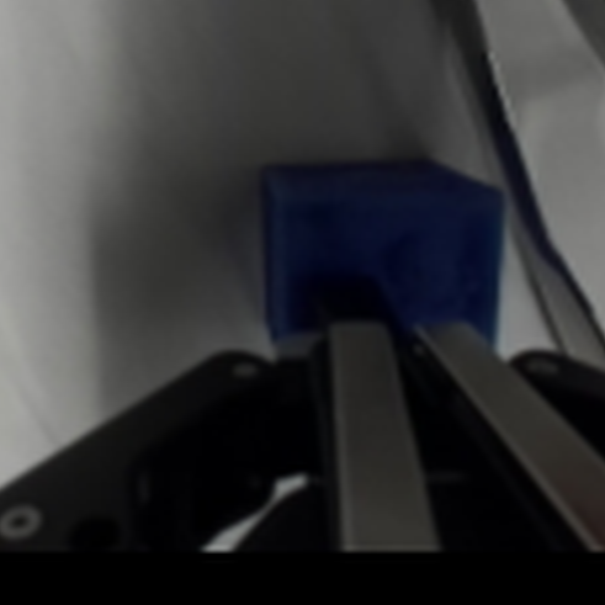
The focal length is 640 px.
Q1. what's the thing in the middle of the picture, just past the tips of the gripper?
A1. it's a dark blue block.

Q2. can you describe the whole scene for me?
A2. a dark gripper with two greyish metal strips reaches up from the bottom of the view toward a dark blue block. the block is near the middle, against a pale grey and white background with a soft shadow to its left. a dark strip or edge runs down the right side, and there's a black band along the bottom.

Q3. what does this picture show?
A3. it shows a robot gripper up close to a blue block on a pale, dimly lit background.

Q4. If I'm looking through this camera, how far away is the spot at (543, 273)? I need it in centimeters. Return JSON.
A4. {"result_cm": 23.0}

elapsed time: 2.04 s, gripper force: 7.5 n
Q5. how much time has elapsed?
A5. 2.04 s

